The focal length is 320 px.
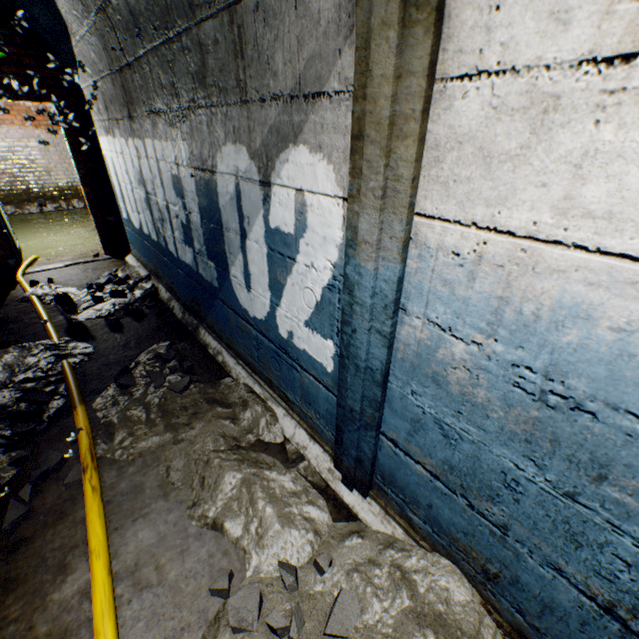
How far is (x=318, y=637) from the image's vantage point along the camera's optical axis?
4.07 feet

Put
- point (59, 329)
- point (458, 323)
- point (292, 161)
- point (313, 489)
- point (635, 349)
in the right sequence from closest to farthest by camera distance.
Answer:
point (635, 349)
point (458, 323)
point (292, 161)
point (313, 489)
point (59, 329)

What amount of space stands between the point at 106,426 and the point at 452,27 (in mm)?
2690

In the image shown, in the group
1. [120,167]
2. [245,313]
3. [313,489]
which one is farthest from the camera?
[120,167]

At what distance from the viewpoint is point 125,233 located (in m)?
4.96

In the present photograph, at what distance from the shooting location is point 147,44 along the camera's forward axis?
2068mm

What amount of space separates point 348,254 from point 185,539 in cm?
165

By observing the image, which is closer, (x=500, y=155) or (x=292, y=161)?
(x=500, y=155)

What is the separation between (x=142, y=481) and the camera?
75.2 inches

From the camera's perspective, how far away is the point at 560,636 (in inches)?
42.1

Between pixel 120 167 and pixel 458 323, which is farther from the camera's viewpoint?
pixel 120 167

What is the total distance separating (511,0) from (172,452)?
2.46 meters

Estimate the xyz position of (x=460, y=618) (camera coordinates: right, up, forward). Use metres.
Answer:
(0.56, -1.18, 1.26)

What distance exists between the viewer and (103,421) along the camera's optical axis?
2273mm

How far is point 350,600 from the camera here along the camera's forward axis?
1.34 meters

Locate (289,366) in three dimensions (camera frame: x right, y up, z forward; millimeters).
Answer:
(-192, -298, 2010)

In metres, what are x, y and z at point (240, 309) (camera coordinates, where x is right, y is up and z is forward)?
(-0.58, 0.08, 2.33)

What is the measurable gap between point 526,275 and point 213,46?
1738 mm

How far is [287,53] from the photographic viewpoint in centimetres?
119

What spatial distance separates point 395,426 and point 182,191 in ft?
7.56

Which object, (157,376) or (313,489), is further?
(157,376)

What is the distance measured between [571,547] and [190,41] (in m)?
2.66

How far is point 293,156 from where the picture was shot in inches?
53.1
